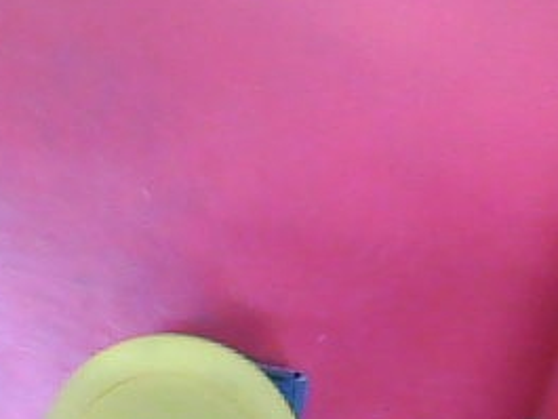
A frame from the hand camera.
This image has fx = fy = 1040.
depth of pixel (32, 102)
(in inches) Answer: 9.2 inches
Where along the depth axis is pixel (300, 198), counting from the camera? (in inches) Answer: 9.1 inches
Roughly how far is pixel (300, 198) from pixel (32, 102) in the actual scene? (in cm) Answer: 6.4 centimeters
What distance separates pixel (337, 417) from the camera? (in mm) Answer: 226 millimeters
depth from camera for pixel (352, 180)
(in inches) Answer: 9.1 inches
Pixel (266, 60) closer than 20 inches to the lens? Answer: Yes
